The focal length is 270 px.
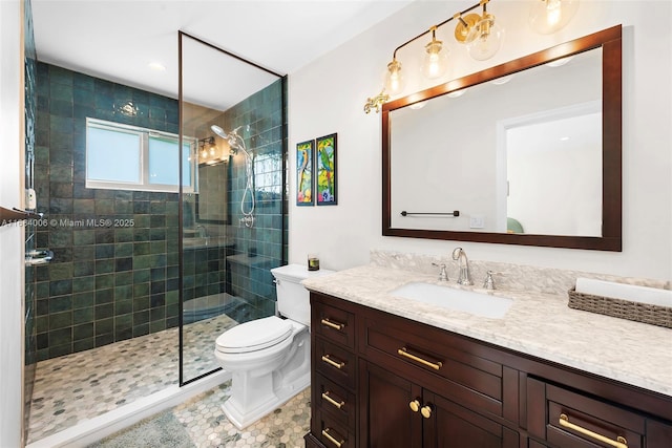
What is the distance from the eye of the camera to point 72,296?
7.85ft

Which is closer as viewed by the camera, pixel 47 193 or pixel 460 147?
pixel 460 147

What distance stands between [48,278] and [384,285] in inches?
112

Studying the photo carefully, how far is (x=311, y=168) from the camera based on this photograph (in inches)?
86.5

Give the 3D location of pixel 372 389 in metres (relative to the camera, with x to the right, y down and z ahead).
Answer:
(0.15, 0.69, 1.12)

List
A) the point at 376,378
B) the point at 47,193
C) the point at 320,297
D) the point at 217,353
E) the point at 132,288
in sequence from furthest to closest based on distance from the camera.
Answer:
1. the point at 132,288
2. the point at 47,193
3. the point at 217,353
4. the point at 320,297
5. the point at 376,378

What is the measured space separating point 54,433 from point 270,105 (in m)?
2.66

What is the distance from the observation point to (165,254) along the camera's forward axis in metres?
2.85

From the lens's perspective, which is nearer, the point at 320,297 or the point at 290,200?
the point at 320,297

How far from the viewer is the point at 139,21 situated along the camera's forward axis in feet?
5.86

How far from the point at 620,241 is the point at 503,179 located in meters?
0.47

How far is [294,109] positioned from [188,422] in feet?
7.85

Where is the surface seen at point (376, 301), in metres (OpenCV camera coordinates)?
(0.16, 0.31, 1.08)

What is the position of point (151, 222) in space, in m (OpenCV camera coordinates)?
(-1.89, -0.01, 2.77)

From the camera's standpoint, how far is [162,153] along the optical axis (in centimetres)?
283

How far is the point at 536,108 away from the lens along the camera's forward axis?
1201 millimetres

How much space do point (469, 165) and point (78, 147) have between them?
3.14 meters

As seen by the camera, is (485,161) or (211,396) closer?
(485,161)

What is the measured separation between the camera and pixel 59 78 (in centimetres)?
229

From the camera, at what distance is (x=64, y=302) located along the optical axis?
2.36 metres

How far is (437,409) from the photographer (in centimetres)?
93

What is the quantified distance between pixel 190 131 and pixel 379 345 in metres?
2.07

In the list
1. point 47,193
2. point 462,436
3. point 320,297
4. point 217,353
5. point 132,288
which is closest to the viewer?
point 462,436
